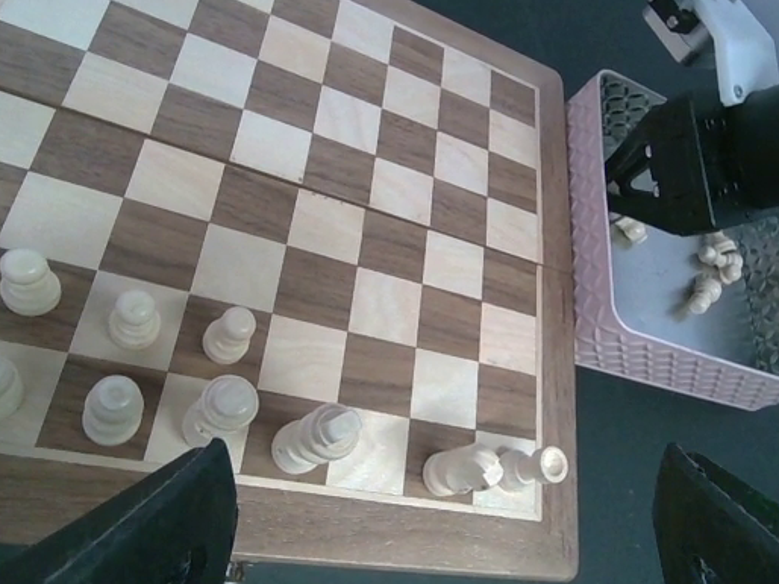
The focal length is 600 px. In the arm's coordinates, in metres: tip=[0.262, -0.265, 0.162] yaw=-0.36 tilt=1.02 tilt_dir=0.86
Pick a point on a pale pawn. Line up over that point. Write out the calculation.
Pale pawn: at (28, 281)
Going straight down, the gripper lands at: (261, 532)
Offset right in the image ≈ -0.083 m
Offset up in the image ≈ 0.062 m
Image right, in the arm's axes = (cos(yaw), sin(yaw)) = (cos(-0.36), sin(-0.36)) = (0.936, -0.352)
Image up, in the arm's axes = (-sin(yaw), cos(yaw)) = (0.352, 0.936)
Move = offset right × image right + offset up × image up = -0.083 × (0.936, -0.352) + 0.062 × (0.352, 0.936) = (-0.056, 0.087) m
New position = tip + move = (0.262, -0.265) + (-0.056, 0.087) = (0.206, -0.178) m
Distance to move = √((-0.056)² + 0.087²) = 0.103 m
Lined up already (within 0.02 m)? 0.103 ≥ 0.02, so no
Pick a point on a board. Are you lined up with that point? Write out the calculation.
Board: at (214, 135)
Going straight down, the gripper lands at: (261, 532)
Offset right in the image ≈ -0.042 m
Offset up in the image ≈ 0.146 m
Image right, in the arm's axes = (cos(yaw), sin(yaw)) = (cos(-0.36), sin(-0.36)) = (0.936, -0.352)
Image up, in the arm's axes = (-sin(yaw), cos(yaw)) = (0.352, 0.936)
Move = offset right × image right + offset up × image up = -0.042 × (0.936, -0.352) + 0.146 × (0.352, 0.936) = (0.012, 0.151) m
New position = tip + move = (0.262, -0.265) + (0.012, 0.151) = (0.274, -0.114) m
Distance to move = √(0.012² + 0.151²) = 0.151 m
Lined up (within 0.02 m)? 0.151 ≥ 0.02, so no
